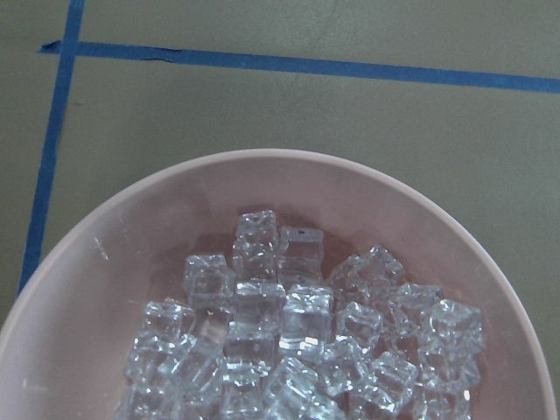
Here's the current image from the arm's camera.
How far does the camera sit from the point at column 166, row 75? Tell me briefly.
The depth of the point at column 166, row 75 is 264 millimetres.
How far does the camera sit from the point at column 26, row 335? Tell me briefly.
The depth of the point at column 26, row 335 is 149 millimetres.
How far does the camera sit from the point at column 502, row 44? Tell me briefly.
The depth of the point at column 502, row 44 is 273 millimetres.
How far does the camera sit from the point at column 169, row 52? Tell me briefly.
The depth of the point at column 169, row 52 is 266 millimetres.
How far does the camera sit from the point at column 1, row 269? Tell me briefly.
The depth of the point at column 1, row 269 is 243 millimetres.
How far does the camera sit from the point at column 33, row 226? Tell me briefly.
The depth of the point at column 33, row 226 is 248 millimetres.
